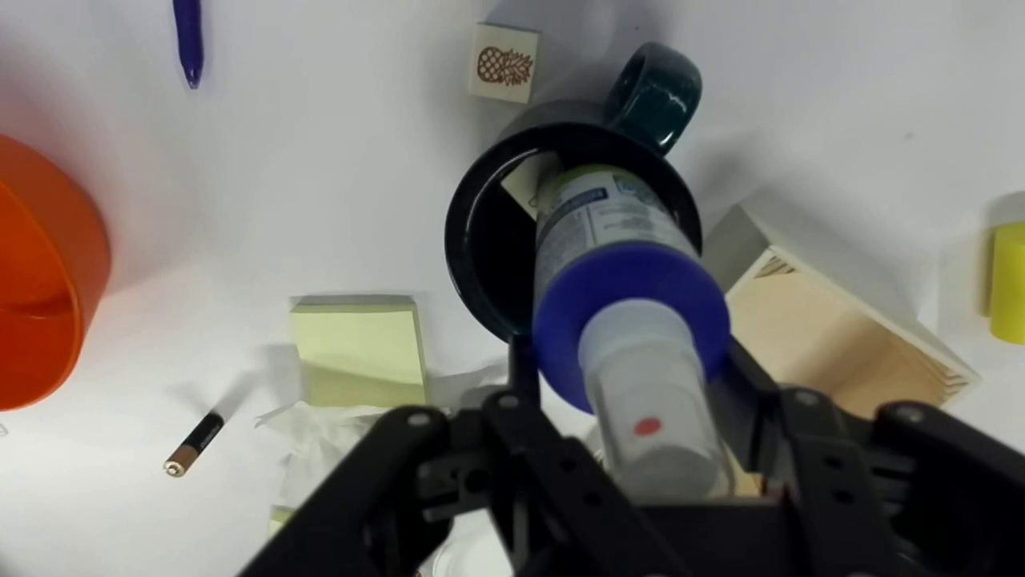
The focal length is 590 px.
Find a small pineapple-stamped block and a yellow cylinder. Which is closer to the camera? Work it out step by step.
Small pineapple-stamped block: pixel (503, 65), depth: about 26.8 cm
Yellow cylinder: pixel (1002, 325), depth: about 31.9 cm
Depths: 26.8 < 31.9
Closer: small pineapple-stamped block
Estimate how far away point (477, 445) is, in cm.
11.7
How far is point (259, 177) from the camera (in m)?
0.33
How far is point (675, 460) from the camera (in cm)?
10.9
